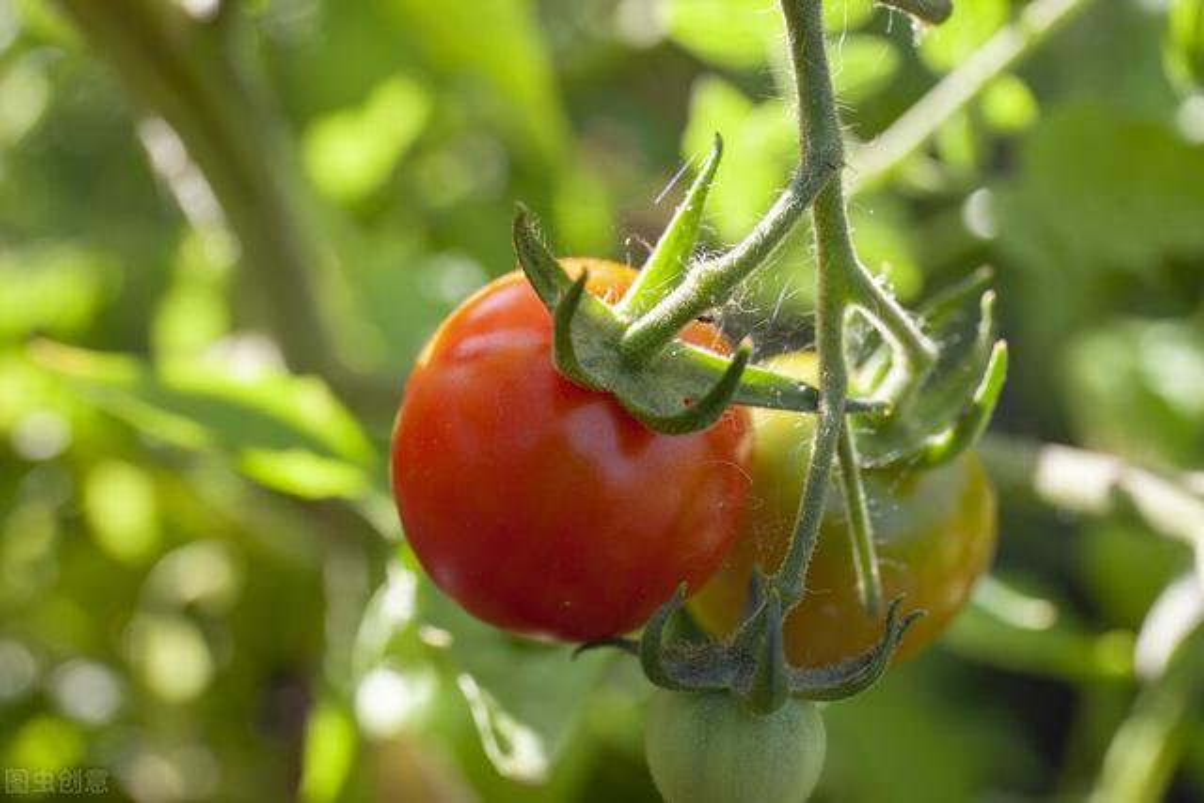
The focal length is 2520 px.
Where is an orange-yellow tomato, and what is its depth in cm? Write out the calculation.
Location: (905, 542)
Edge pixels: (736, 542), (992, 546)
Apparent size = √((992 − 736)² + (546 − 542)²) = 256 px
Real size ≈ 2.8 cm
Distance = focal length × real size / apparent size = 2520 × 2.8 / 256 = 27.6 cm
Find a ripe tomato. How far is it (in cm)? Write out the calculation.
Location: (554, 474)
Edge pixels: (422, 358), (697, 587)
Apparent size = √((697 − 422)² + (587 − 358)²) = 358 px
Real size ≈ 3.6 cm
Distance = focal length × real size / apparent size = 2520 × 3.6 / 358 = 25.3 cm
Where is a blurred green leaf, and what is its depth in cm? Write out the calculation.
Location: (228, 416)
Edge pixels: (32, 352), (371, 465)
Apparent size = √((371 − 32)² + (465 − 352)²) = 357 px
Real size ≈ 4.5 cm
Distance = focal length × real size / apparent size = 2520 × 4.5 / 357 = 31.8 cm
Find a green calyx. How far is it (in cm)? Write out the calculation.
Location: (665, 362)
Edge pixels: (514, 237), (879, 410)
Apparent size = √((879 − 514)² + (410 − 237)²) = 404 px
Real size ≈ 4.0 cm
Distance = focal length × real size / apparent size = 2520 × 4.0 / 404 = 25.0 cm
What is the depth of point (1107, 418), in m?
0.423
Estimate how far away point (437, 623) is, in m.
0.290
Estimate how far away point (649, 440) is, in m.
0.255
